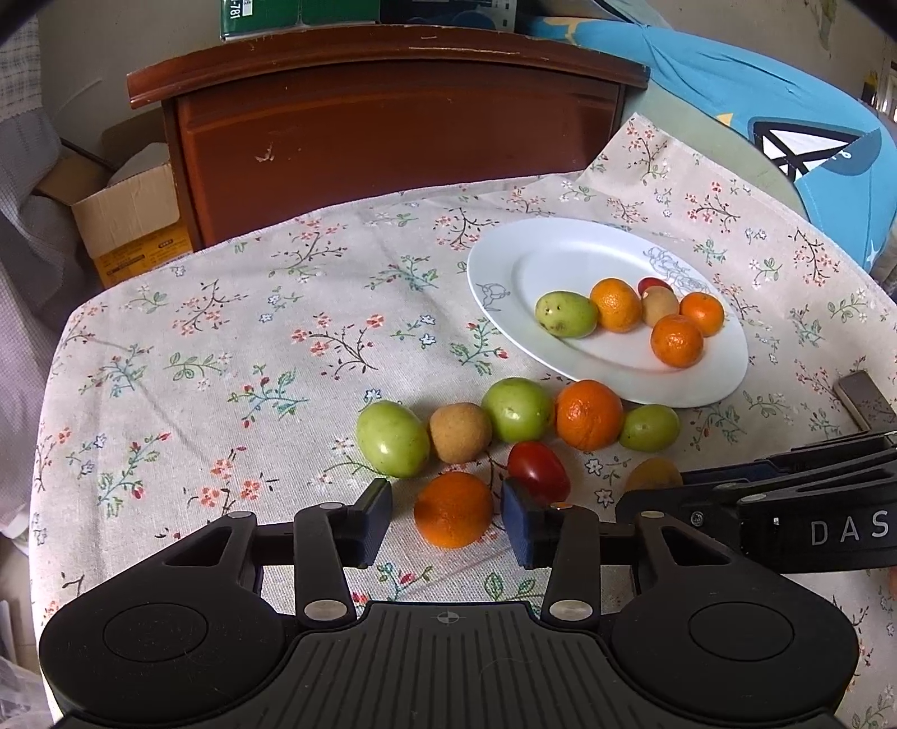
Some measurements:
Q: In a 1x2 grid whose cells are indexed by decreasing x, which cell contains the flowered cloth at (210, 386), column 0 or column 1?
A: column 1
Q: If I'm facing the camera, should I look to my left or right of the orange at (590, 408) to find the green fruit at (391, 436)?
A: right
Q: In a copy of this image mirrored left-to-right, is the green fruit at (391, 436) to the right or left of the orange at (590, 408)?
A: right
